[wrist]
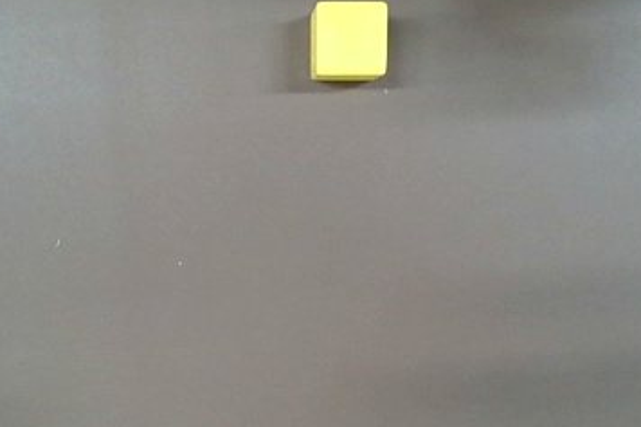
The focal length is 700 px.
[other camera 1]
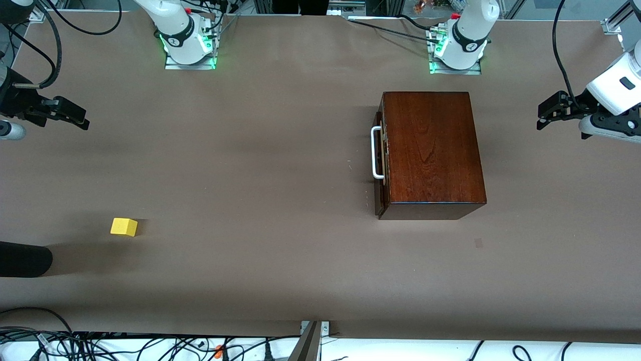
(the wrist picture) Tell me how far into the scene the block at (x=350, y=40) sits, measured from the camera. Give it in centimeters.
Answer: 47.9 cm
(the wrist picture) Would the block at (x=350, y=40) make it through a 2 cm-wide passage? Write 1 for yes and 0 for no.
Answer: 0
